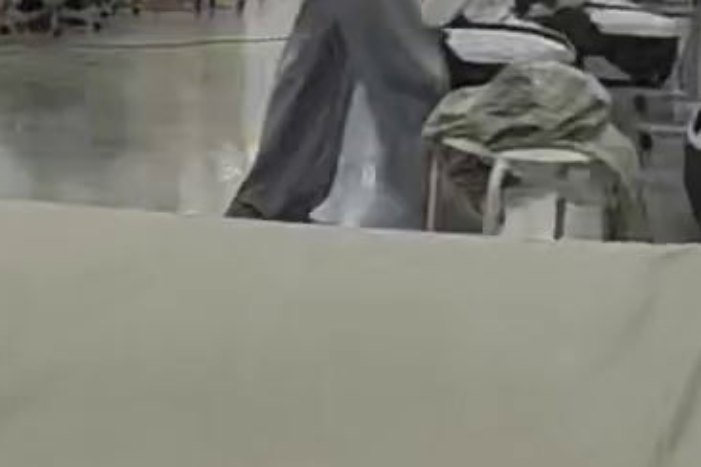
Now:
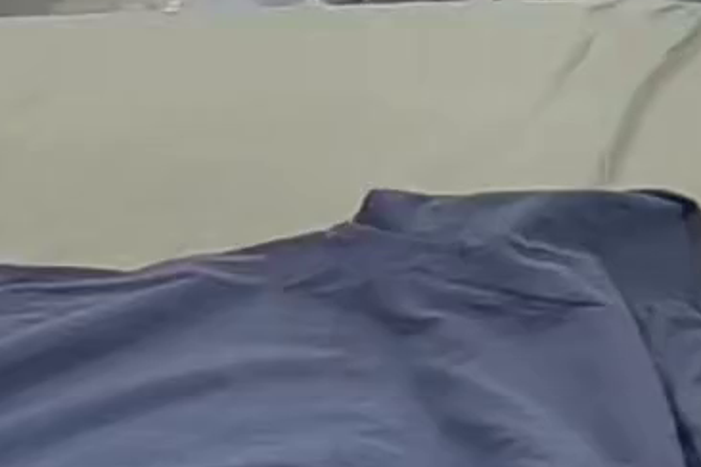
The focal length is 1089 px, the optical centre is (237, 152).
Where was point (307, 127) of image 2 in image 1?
[374, 373]
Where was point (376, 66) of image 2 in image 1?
[446, 310]
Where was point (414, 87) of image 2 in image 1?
[479, 333]
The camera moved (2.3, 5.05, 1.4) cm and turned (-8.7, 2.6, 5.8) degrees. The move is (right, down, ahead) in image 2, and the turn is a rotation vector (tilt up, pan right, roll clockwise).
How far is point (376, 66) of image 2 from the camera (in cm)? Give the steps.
Match in image 1: (446, 310)
Lens distortion: small
With the camera's turn undone = (446, 310) rotated by (8.7, -2.6, -5.8) degrees = (400, 124)
Disparity in y = 124 − 66 = 58 px
Pixels from centre = 124 − 152 = -28 px
Depth = (focal length × move down − pixels from centre × move ahead) ÷ disparity = (1089 × 5.05 − (-28) × 1.4) ÷ 58 = (5499.45 − (-39.2)) ÷ 58 = 5538.65 ÷ 58 = 95.5 cm
